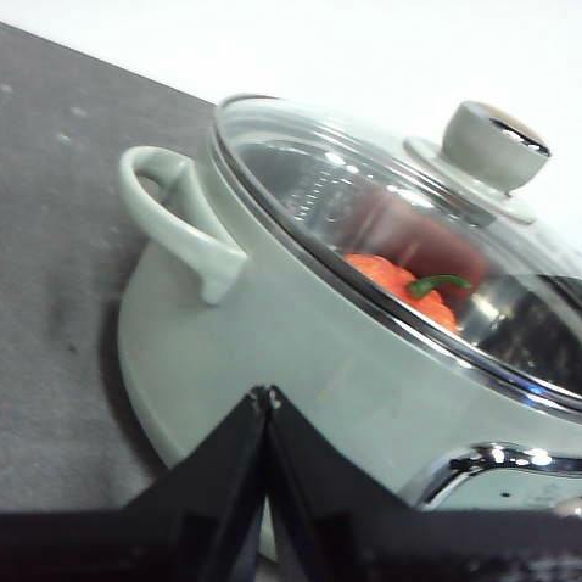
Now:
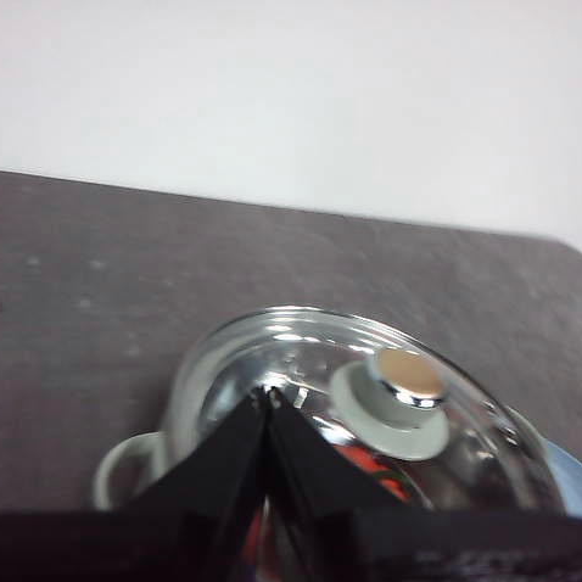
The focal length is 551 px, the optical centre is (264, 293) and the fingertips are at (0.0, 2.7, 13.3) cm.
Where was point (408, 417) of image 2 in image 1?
[516, 160]
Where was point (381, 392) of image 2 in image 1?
[486, 128]
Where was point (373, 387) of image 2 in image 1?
[475, 125]
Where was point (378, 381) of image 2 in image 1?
[483, 118]
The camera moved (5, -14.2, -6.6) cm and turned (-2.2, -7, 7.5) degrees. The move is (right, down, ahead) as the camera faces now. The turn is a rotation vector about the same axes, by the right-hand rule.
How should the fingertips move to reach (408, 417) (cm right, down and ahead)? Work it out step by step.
Same point in image 1: (516, 160)
Lens distortion: small
Corrected for the turn = (516, 160) rotated by (2.2, 7, -7.5) degrees = (583, 89)
Shift in y = 89 − 417 = -328 px
Pixels from centre = 89 − 293 = -204 px
Depth = (focal length × move down − pixels from centre × move ahead) ÷ shift = (551 × (-14.2) − (-204) × (-6.6)) ÷ (-328) = (-7824.2 − 1346.4) ÷ (-328) = -9170.6 ÷ (-328) = 28.0 cm
Right of the camera = (x − centre x) × depth ÷ focal length = (408 − 264) × 28.0 ÷ 551 = 7.3 cm
Down from the camera = (y − centre y) × depth ÷ focal length = (417 − 293) × 28.0 ÷ 551 = 6.3 cm
From the fingertips = (right, down, depth) − fingertips = (7.3, 6.3, 28.0) − (0.0, 2.7, 13.3) = (7.3, 3.6, 14.7) cm
Would closing now pinch that exact spot? no
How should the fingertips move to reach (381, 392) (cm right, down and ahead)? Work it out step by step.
Same point in image 1: (486, 128)
Lens distortion: small
Corrected for the turn = (486, 128) rotated by (2.2, 7, -7.5) degrees = (545, 60)
Shift in y = 60 − 392 = -332 px
Pixels from centre = 60 − 293 = -233 px
Depth = (focal length × move down − pixels from centre × move ahead) ÷ shift = (551 × (-14.2) − (-233) × (-6.6)) ÷ (-332) = (-7824.2 − 1537.8) ÷ (-332) = -9362 ÷ (-332) = 28.2 cm
Right of the camera = (x − centre x) × depth ÷ focal length = (381 − 264) × 28.2 ÷ 551 = 6.0 cm
Down from the camera = (y − centre y) × depth ÷ focal length = (392 − 293) × 28.2 ÷ 551 = 5.1 cm
From the fingertips = (right, down, depth) − fingertips = (6.0, 5.1, 28.2) − (0.0, 2.7, 13.3) = (6.0, 2.4, 14.9) cm
Would closing now pinch that exact spot? no
